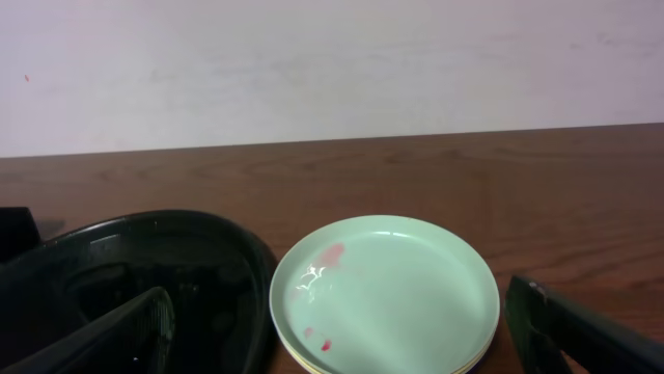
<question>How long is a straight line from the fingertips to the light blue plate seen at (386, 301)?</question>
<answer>Distance is 212 millimeters.</answer>
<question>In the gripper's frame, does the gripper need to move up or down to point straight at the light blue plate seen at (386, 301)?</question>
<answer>The gripper should go down.</answer>
